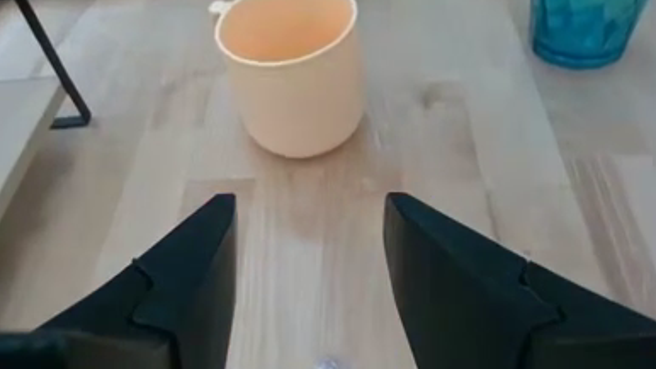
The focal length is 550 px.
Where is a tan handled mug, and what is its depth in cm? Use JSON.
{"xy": [286, 26], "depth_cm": 36.1}
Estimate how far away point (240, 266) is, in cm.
31.8
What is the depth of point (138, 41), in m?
0.507
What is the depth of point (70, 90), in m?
0.419
